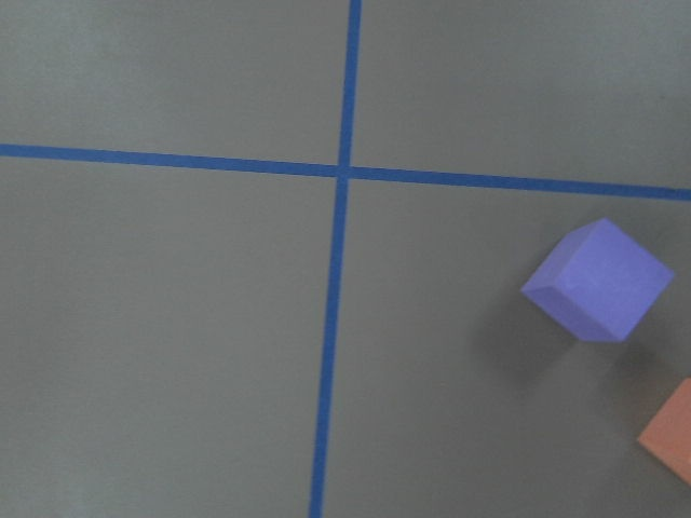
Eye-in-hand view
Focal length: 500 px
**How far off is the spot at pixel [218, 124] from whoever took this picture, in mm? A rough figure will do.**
403 millimetres

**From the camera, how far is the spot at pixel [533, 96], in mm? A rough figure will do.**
409 millimetres

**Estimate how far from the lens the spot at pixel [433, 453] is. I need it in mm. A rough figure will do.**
383 millimetres

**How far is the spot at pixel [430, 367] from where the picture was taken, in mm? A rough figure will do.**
389 millimetres

